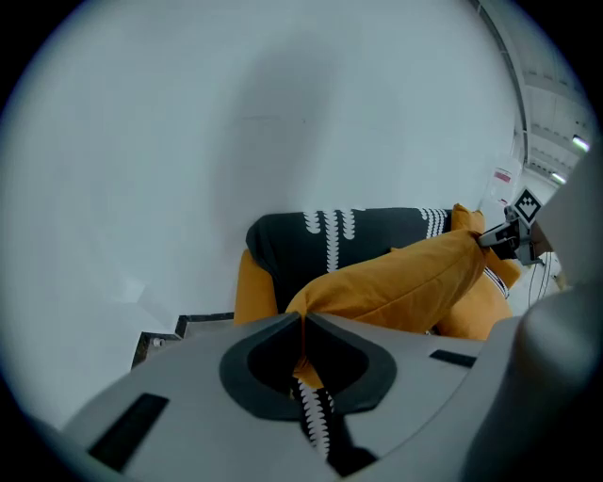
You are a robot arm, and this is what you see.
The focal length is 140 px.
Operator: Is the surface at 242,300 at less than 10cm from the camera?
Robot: Nope
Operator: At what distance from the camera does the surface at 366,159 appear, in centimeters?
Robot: 42.5cm
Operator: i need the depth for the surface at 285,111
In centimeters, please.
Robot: 30.5cm
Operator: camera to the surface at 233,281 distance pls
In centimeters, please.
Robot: 57.5cm
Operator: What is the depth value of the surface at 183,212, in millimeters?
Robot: 368mm
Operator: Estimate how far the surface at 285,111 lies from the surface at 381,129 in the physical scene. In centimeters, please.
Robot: 32.4cm
